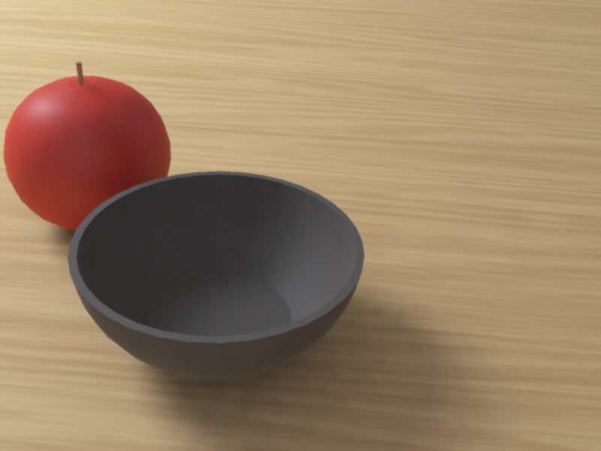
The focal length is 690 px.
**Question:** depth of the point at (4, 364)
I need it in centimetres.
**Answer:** 25.7

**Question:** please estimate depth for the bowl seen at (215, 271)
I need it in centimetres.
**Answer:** 30.3

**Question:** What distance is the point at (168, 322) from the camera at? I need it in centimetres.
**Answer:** 27.6

